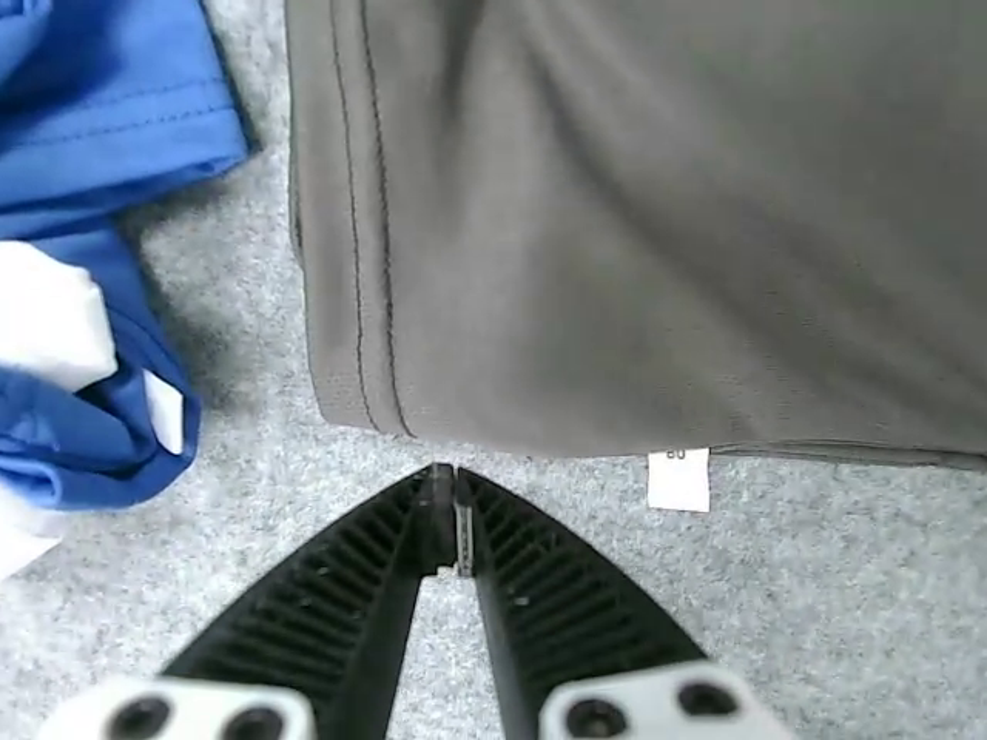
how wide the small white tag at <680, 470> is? About 1.5 cm, judging by the image.
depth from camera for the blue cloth The blue cloth sits about 14.7 cm away.
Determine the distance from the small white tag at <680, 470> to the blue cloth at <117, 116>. Approximately 15.5 cm.
